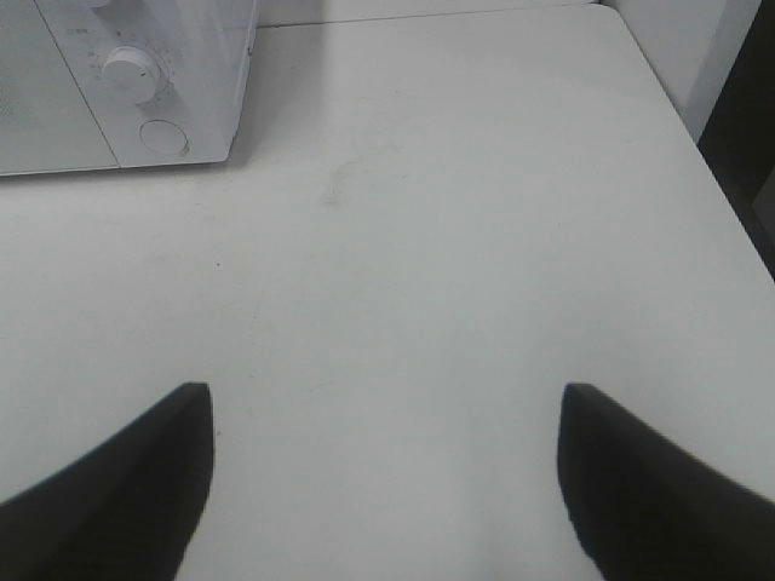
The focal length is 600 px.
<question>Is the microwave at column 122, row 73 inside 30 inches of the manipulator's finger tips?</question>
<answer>yes</answer>
